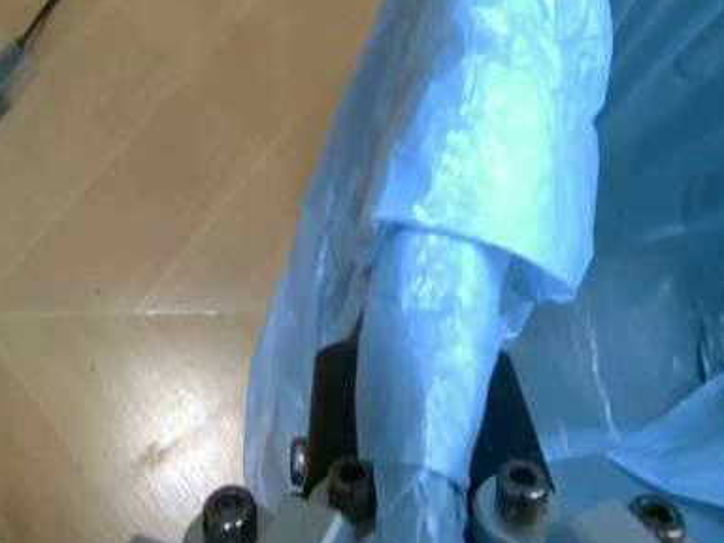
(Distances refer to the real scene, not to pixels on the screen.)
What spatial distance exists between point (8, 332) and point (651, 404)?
0.746 meters

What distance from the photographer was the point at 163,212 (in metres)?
0.807

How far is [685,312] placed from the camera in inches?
9.80

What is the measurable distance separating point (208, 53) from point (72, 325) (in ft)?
1.093

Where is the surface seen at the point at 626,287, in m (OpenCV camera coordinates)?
(0.109, 0.005, 0.252)

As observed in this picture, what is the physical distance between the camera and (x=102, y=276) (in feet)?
2.551

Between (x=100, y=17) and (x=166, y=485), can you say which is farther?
(x=100, y=17)

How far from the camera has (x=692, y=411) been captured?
240 millimetres

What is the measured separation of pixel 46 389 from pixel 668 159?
0.728 m

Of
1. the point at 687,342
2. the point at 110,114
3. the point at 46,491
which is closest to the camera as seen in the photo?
the point at 687,342

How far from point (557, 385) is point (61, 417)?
2.187 feet

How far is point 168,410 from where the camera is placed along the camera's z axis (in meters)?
0.753

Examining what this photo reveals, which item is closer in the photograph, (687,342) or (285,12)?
(687,342)

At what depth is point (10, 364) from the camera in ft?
2.419

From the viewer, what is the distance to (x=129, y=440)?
738 millimetres

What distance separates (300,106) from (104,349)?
0.360 meters

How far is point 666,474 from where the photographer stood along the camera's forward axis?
0.229m

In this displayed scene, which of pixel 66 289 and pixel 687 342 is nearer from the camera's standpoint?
pixel 687 342

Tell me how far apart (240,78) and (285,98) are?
0.218 ft

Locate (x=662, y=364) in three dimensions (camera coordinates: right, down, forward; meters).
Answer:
(0.124, 0.029, 0.250)

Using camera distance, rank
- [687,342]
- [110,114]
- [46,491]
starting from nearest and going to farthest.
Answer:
[687,342] → [46,491] → [110,114]

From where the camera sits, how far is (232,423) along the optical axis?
760 mm

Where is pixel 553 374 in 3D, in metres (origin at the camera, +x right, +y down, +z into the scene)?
(0.079, 0.032, 0.249)
